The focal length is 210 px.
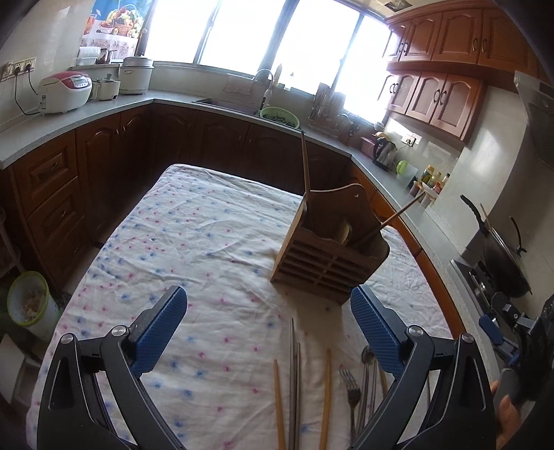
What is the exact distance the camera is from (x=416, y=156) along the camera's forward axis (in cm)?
134.3

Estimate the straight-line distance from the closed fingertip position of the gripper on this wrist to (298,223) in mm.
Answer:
162

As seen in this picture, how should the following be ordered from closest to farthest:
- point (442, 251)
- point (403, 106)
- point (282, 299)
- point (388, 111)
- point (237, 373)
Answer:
1. point (237, 373)
2. point (282, 299)
3. point (442, 251)
4. point (403, 106)
5. point (388, 111)

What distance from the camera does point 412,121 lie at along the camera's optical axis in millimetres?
1258

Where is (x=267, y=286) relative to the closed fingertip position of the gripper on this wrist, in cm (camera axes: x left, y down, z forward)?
(-0.1, 6.2, 20.8)

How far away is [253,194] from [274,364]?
1.377 feet

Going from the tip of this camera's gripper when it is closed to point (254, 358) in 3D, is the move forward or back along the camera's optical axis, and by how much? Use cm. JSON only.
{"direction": "forward", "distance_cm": 10.6}

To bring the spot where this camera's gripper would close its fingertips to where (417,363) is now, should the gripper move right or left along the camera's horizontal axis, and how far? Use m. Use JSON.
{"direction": "right", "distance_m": 0.052}

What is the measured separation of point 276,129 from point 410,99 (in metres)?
1.047

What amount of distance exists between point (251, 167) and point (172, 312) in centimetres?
143.3

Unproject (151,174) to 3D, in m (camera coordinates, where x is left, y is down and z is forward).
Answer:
(0.910, -0.414, 1.477)

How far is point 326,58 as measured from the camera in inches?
59.73

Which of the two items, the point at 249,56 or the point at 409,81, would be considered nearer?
the point at 409,81

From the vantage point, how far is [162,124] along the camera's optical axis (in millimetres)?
1247

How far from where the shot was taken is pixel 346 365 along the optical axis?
0.841 ft

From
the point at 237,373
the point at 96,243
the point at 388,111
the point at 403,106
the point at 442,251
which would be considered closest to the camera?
the point at 237,373

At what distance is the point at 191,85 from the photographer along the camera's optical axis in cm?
155.4

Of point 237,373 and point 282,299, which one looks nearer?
point 237,373

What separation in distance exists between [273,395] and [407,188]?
1.495 meters

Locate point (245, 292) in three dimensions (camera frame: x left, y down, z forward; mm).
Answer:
(32, 100, 316)

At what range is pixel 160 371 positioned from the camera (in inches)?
7.18

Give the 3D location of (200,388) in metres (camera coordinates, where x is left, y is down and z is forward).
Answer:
(0.075, 0.184, 0.184)

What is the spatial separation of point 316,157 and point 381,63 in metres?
1.388

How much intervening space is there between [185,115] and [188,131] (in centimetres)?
12.0

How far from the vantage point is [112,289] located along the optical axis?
23.4 centimetres

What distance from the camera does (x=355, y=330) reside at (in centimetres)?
31.4
